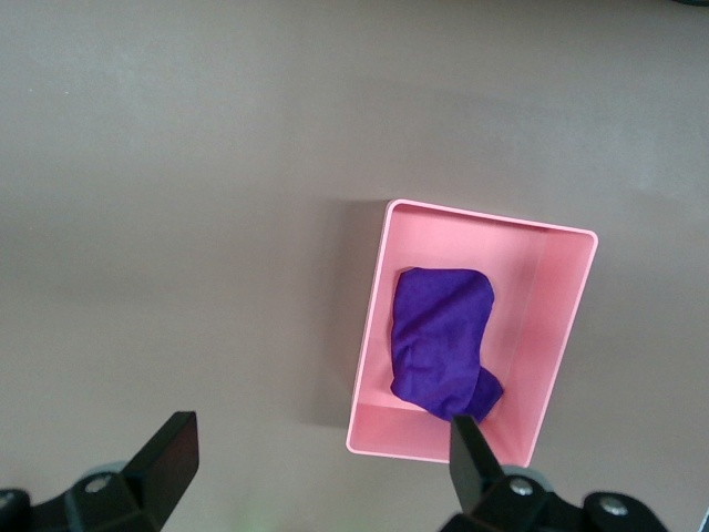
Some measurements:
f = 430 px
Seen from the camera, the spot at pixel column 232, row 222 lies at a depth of 22.0 inches.
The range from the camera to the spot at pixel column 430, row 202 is 22.2 inches.
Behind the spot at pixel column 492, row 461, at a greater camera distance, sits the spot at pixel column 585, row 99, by 16.5 inches.
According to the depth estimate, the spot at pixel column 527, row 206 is 22.4 inches from the camera.
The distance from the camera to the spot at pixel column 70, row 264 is 22.3 inches.
